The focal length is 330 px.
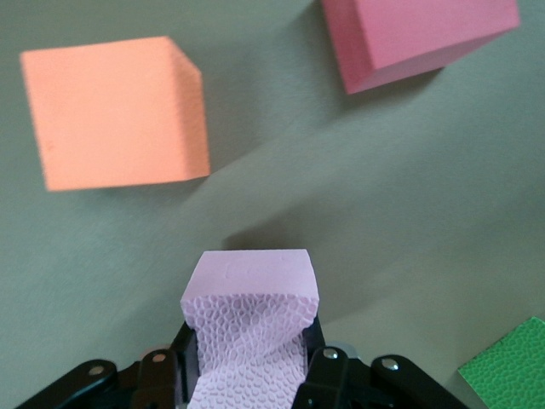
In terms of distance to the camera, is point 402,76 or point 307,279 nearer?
point 307,279

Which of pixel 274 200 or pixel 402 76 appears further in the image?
pixel 274 200

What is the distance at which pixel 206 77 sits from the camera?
19.2 cm

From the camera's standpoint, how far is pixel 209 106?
0.194m

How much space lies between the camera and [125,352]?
0.219 m

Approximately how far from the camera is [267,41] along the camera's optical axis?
0.617 ft

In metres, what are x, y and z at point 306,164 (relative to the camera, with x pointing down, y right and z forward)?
(-0.025, 0.019, 0.198)

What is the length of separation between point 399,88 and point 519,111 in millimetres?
71

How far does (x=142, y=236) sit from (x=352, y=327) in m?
0.146

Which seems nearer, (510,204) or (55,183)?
(55,183)

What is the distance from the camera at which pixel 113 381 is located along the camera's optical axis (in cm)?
10.6

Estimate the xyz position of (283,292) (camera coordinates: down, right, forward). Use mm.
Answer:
(36, 4, 137)

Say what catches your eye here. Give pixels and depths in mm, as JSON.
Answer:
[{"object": "green cube", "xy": [507, 367], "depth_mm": 193}]

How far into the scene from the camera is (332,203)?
0.201m

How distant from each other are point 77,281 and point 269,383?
14.7 centimetres

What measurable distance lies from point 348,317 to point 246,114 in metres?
0.142

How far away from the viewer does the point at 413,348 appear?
213 millimetres

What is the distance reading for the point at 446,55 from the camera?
0.502 feet
